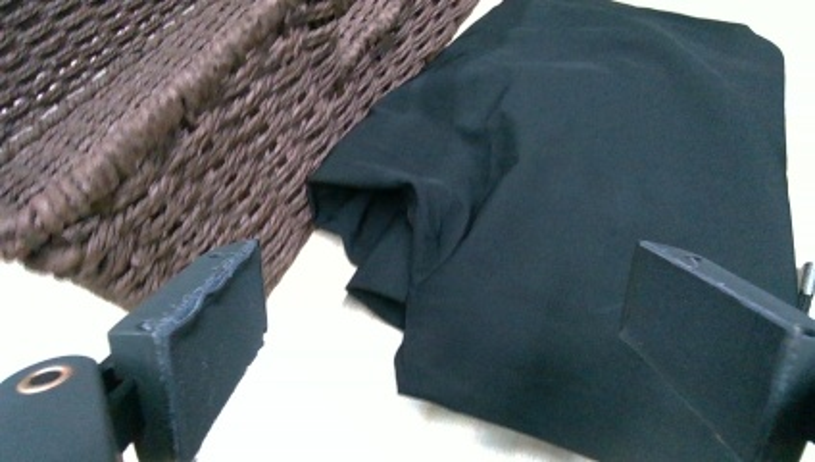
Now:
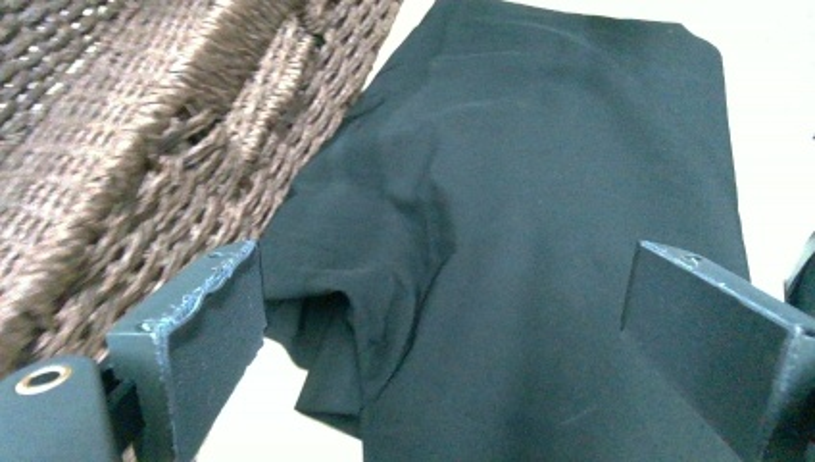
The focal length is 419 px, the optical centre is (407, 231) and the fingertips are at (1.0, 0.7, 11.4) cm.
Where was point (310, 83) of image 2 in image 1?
[402, 27]
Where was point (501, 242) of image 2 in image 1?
[557, 168]
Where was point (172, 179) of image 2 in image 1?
[292, 50]
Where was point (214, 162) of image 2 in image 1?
[323, 53]
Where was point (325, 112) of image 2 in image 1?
[408, 59]
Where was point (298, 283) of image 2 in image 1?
[371, 177]
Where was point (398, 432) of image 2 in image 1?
[441, 306]
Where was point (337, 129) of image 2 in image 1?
[416, 75]
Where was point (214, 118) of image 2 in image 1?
[333, 12]
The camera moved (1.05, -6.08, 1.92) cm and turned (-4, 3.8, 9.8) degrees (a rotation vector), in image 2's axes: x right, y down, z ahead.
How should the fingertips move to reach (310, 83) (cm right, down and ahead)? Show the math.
Match in image 1: (402, 27)
Lens distortion: small
Corrected for the turn = (402, 27) rotated by (4, -3.8, -9.8) degrees = (335, -5)
Parallax in y = -5 − 83 = -88 px
Pixels from centre = -5 − 231 = -236 px
Depth = (focal length × move down − pixels from centre × move ahead) / parallax = (419 × (-6.08) − (-236) × 1.92) / (-88) = (-2547.52 − (-453.12)) / (-88) = -2094.4 / (-88) = 23.8 cm
Right of the camera = (x − centre x) × depth / focal length = (310 − 407) × 23.8 / 419 = -5.5 cm
Down from the camera = (y − centre y) × depth / focal length = (83 − 231) × 23.8 / 419 = -8.4 cm
From the fingertips = (right, down, depth) − fingertips = (-5.5, -8.4, 23.8) − (1.0, 0.7, 11.4) = (-6.5, -9.1, 12.4) cm
Between the fingers? no
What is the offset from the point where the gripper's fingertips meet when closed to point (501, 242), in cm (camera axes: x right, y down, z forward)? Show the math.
Match in image 1: (557, 168)
Lens distortion: small
Corrected for the turn = (557, 168) rotated by (4, -3.8, -9.8) degrees = (513, 117)
Parallax in y = 117 − 242 = -125 px
Pixels from centre = 117 − 231 = -114 px
Depth = (focal length × move down − pixels from centre × move ahead) / parallax = (419 × (-6.08) − (-114) × 1.92) / (-125) = (-2547.52 − (-218.88)) / (-125) = -2328.64 / (-125) = 18.6 cm
Right of the camera = (x − centre x) × depth / focal length = (501 − 407) × 18.6 / 419 = 4.2 cm
Down from the camera = (y − centre y) × depth / focal length = (242 − 231) × 18.6 / 419 = 0.5 cm
From the fingertips = (right, down, depth) − fingertips = (4.2, 0.5, 18.6) − (1.0, 0.7, 11.4) = (3.2, -0.2, 7.2) cm
Between the fingers? no
